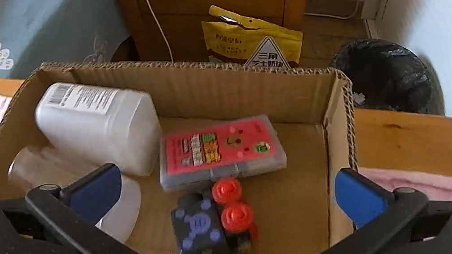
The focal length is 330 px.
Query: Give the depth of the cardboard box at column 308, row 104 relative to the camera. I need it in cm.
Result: 25 centimetres.
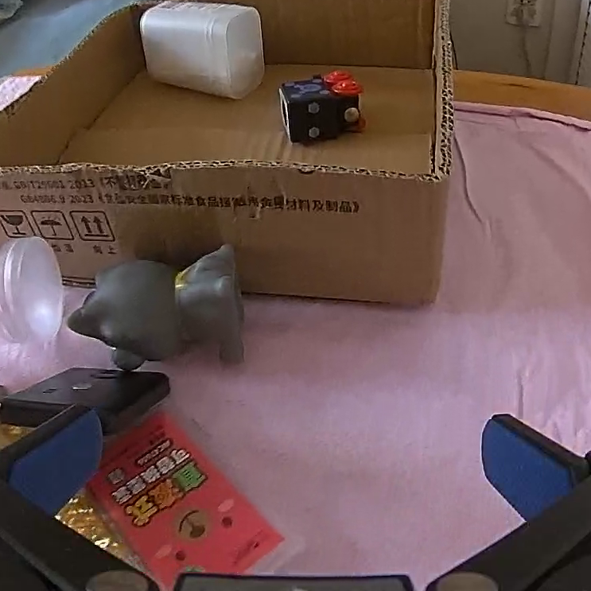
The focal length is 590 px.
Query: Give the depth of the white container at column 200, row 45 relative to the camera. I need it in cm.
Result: 39 centimetres.
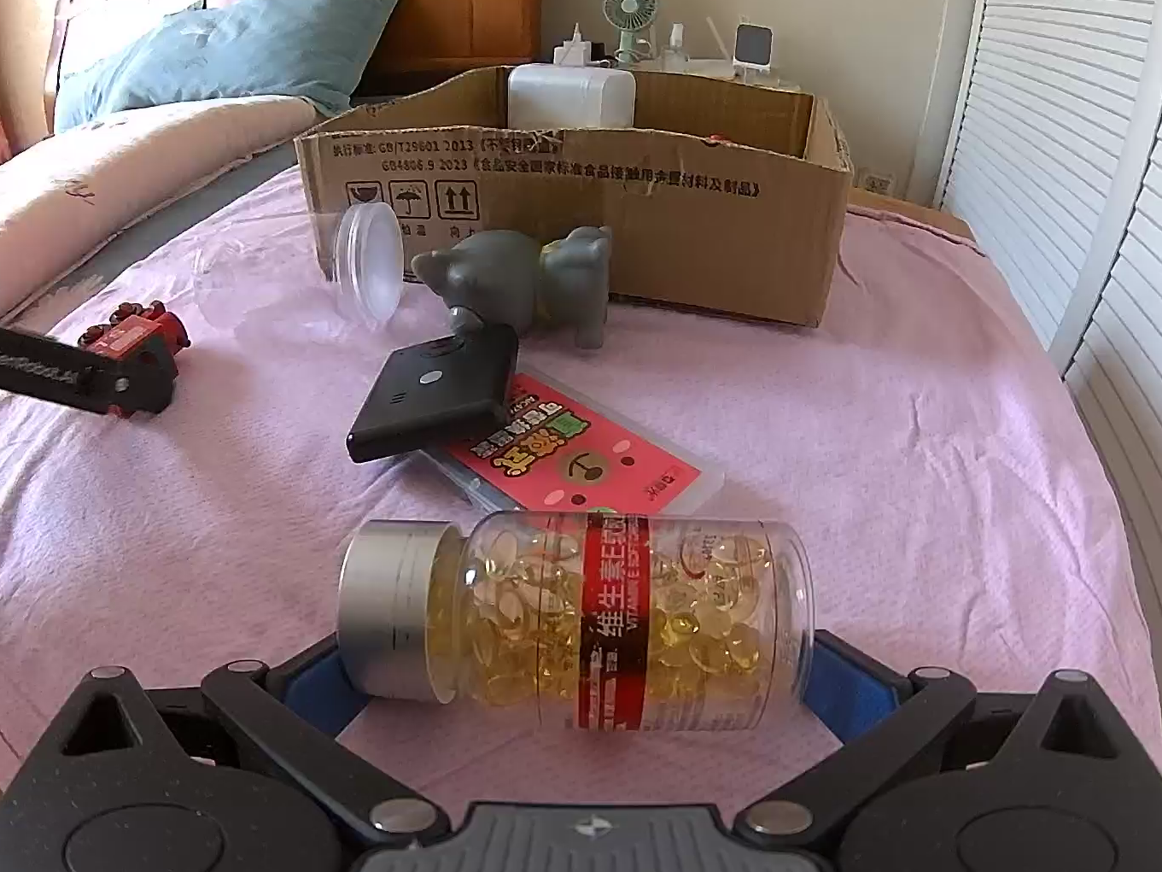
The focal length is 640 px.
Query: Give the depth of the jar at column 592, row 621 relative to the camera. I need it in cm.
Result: 11 centimetres.
